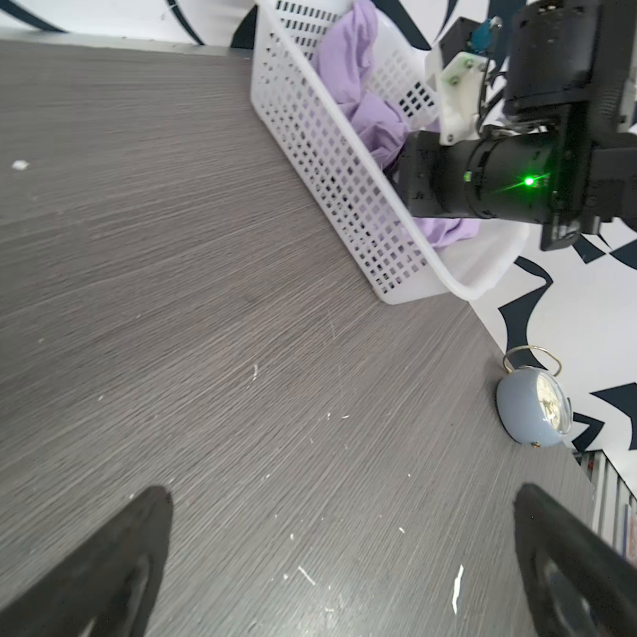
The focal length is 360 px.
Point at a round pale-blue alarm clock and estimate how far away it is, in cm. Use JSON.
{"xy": [530, 405], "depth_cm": 41.2}
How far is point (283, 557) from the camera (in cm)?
24.1
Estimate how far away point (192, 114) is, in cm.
35.6
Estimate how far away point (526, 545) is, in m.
0.089
